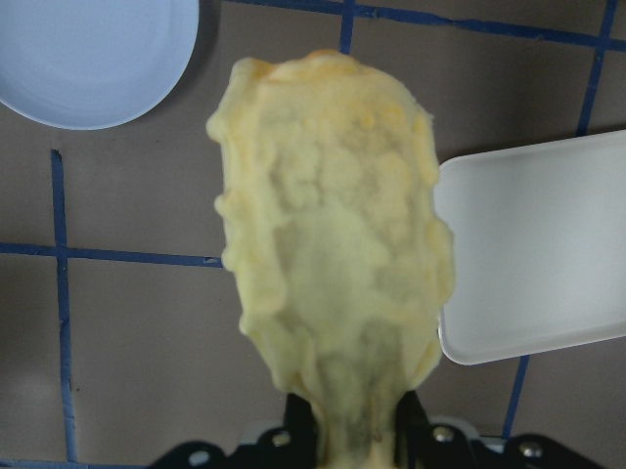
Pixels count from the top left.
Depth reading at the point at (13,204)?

around 0.410 meters

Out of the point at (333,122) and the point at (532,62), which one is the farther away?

the point at (532,62)

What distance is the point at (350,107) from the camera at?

around 0.121 meters

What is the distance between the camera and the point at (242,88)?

around 0.126 meters

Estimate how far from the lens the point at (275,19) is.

around 0.389 meters

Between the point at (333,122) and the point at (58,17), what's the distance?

around 0.367 meters

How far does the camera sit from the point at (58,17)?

around 0.375 meters

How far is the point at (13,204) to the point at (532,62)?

around 0.490 meters

